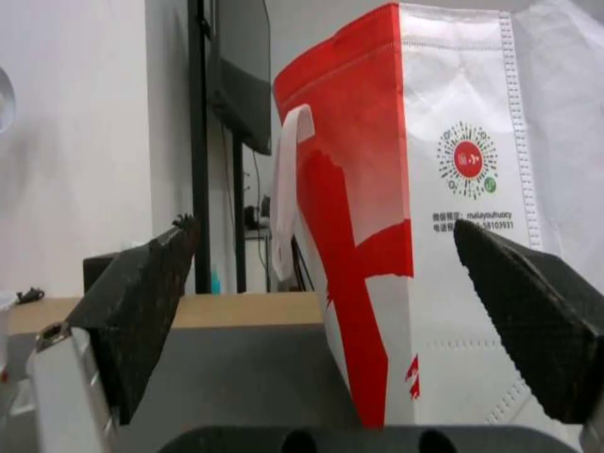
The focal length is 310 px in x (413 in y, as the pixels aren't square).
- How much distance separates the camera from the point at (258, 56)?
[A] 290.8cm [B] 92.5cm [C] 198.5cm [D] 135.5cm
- D
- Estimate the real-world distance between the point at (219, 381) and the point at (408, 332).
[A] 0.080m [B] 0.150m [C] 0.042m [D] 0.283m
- D
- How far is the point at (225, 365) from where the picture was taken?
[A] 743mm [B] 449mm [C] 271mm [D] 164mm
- B
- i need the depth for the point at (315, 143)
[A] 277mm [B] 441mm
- A
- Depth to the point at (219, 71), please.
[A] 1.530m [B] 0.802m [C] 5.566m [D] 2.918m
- B
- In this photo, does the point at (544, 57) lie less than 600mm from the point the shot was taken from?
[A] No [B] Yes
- B
